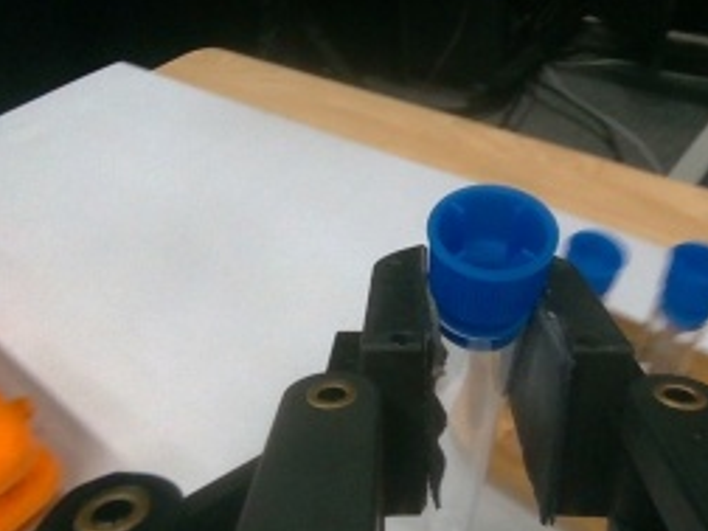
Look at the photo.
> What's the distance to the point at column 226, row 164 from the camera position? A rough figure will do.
~0.44 metres.
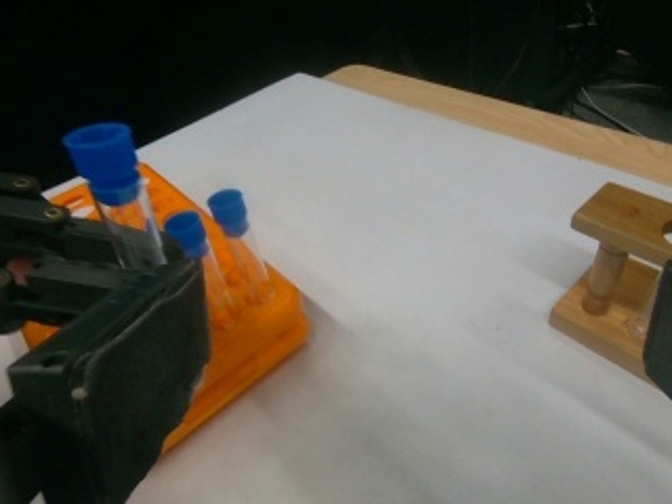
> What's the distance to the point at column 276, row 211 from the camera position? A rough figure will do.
~0.40 metres.
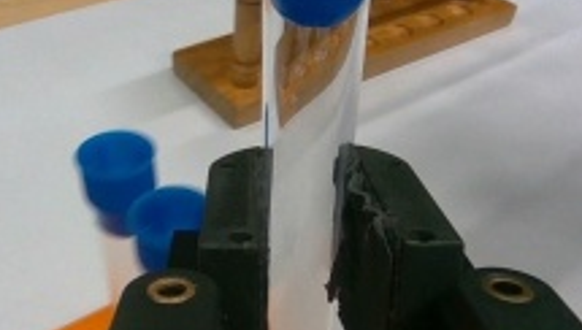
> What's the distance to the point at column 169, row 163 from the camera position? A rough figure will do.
~0.29 metres.
